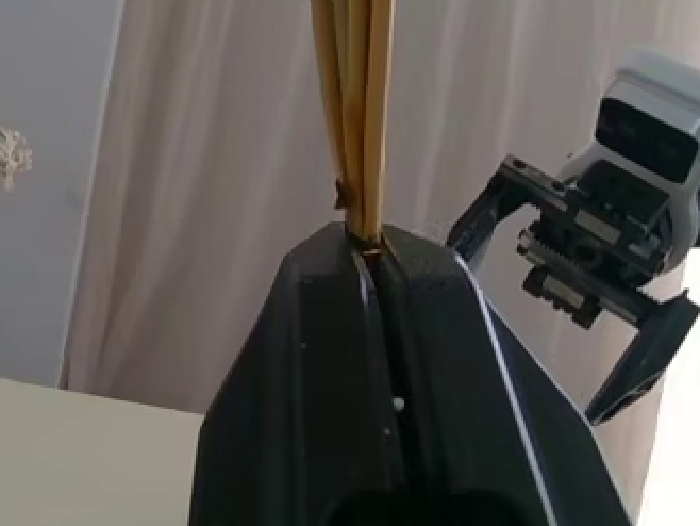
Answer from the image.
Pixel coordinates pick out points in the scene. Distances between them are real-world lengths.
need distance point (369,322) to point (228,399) 1.4 centimeters
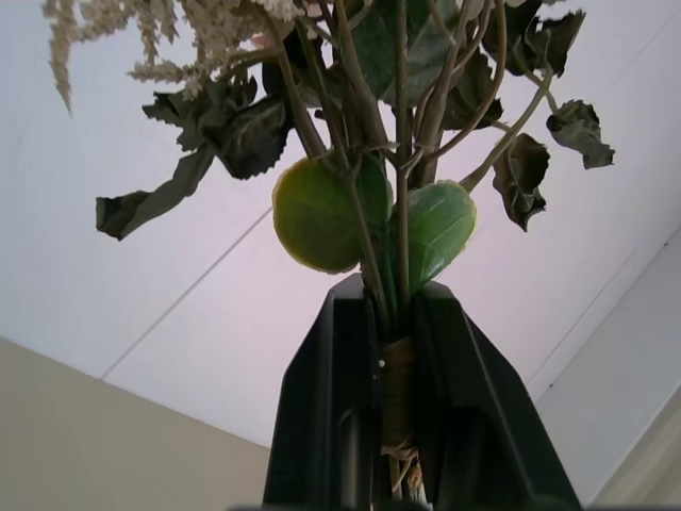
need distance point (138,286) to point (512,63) 51.3 centimeters
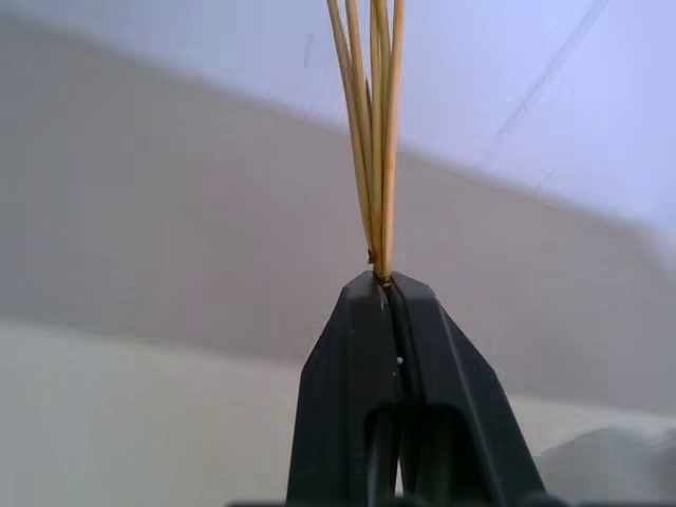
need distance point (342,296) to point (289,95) 54.3 centimeters
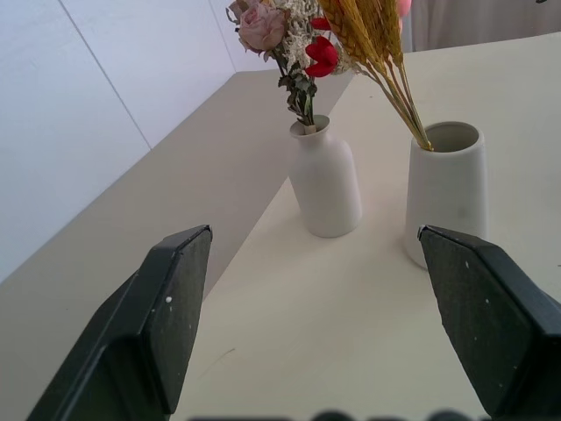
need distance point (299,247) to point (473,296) 36.8 centimeters
